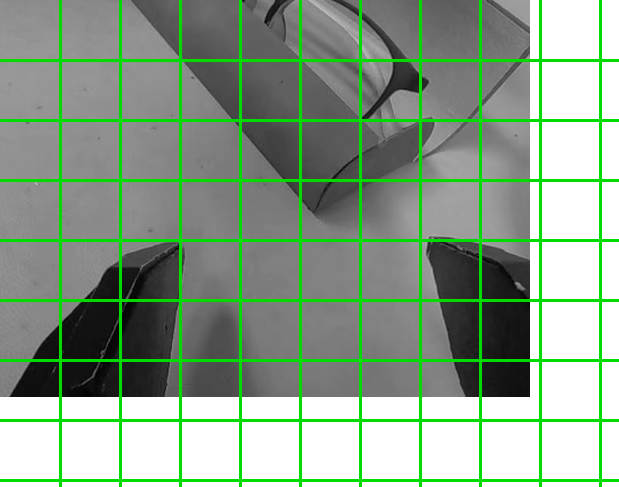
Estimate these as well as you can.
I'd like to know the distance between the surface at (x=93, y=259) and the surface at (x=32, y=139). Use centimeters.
About 4.5 cm
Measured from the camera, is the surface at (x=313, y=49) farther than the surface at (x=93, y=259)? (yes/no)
Yes
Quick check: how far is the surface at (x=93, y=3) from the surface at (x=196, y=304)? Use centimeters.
About 13.4 cm
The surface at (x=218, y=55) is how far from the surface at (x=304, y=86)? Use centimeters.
About 3.4 cm
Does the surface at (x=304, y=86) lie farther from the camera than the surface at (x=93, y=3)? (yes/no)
No
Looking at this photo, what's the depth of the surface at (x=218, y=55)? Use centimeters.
About 15.8 cm
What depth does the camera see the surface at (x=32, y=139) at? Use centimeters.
About 13.6 cm
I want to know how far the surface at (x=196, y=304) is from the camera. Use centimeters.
About 12.0 cm
